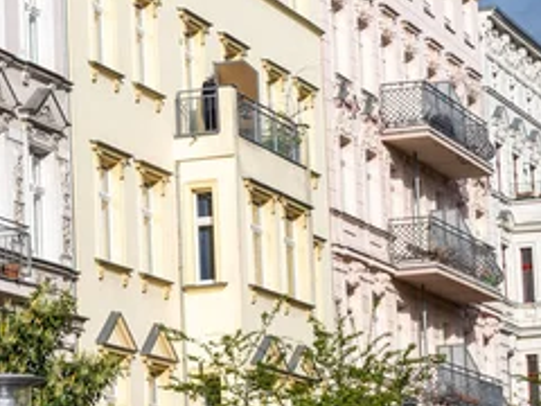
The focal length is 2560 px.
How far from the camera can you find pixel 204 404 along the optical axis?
164ft

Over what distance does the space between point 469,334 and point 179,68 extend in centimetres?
2152

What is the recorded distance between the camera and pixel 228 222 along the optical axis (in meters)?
51.7

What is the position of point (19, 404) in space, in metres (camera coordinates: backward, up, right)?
(-29.33, -2.31, -2.88)

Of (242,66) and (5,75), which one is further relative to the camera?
(242,66)

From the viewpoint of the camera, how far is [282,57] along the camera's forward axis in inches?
2319

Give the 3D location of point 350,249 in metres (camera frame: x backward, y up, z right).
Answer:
(-61.70, -1.11, 1.92)

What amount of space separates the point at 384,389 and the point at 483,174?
78.2 ft

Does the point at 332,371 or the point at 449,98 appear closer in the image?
the point at 332,371

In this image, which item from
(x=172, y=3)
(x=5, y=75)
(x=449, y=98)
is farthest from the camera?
(x=449, y=98)

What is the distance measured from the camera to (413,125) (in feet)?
216

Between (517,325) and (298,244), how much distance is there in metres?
23.6

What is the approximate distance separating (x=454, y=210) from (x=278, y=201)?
18.7 metres

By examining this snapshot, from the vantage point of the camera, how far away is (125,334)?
1910 inches

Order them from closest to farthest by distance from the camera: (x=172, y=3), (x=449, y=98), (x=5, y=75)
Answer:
(x=5, y=75) → (x=172, y=3) → (x=449, y=98)

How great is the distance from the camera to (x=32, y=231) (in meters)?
45.5

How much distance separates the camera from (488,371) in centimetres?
7354

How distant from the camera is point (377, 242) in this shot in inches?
2530

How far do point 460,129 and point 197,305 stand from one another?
19.2 meters

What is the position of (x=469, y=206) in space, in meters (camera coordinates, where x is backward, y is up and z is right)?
(-74.00, -0.10, 5.73)

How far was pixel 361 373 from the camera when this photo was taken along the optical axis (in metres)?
46.7

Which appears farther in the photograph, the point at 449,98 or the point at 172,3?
the point at 449,98

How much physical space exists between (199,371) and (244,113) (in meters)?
6.95
